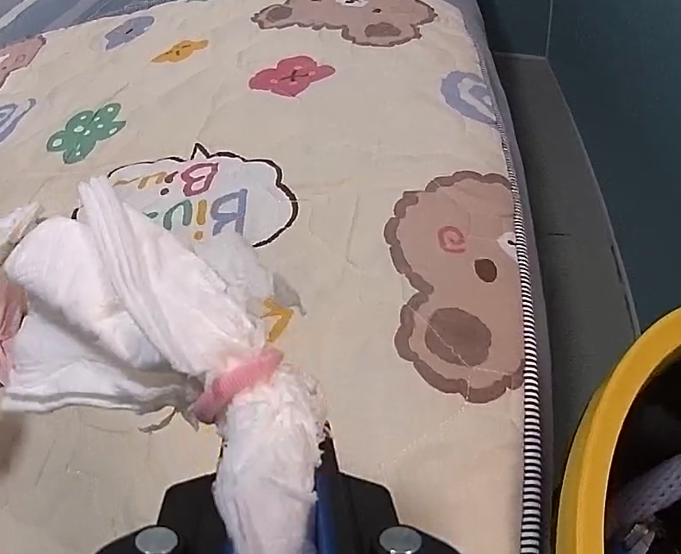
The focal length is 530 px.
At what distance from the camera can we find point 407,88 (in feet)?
1.57

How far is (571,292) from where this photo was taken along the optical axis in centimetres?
96.9

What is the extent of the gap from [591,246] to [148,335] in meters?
1.09

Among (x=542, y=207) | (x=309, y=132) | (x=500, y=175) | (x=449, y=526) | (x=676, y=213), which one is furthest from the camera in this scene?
(x=542, y=207)

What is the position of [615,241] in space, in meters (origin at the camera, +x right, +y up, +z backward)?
(0.597, 0.082, -1.038)

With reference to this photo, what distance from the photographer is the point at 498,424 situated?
0.26 meters

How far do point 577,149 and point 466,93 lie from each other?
94.7 centimetres

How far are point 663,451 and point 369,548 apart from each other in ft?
1.20

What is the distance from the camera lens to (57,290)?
11.9 centimetres

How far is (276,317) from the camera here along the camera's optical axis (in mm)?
314

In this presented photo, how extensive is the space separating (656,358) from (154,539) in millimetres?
258

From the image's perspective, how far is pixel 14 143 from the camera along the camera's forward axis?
52.4 centimetres

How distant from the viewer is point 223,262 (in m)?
0.14

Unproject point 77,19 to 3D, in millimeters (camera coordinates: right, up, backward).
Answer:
(-572, 593, -986)

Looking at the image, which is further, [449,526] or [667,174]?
[667,174]

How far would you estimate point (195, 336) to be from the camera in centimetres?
10.9
